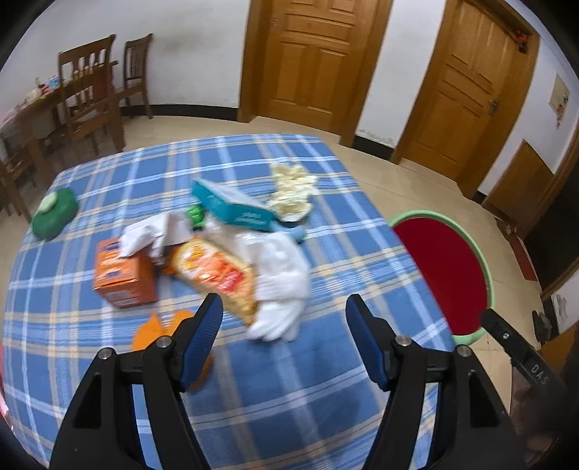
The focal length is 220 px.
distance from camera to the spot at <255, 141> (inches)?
about 14.4 in
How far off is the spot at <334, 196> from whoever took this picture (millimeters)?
about 295 mm
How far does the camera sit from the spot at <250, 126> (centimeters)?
about 168.2 cm
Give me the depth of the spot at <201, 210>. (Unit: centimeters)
about 22.2 cm
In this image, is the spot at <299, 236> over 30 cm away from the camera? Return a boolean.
false
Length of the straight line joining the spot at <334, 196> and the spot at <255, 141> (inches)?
about 7.1 in
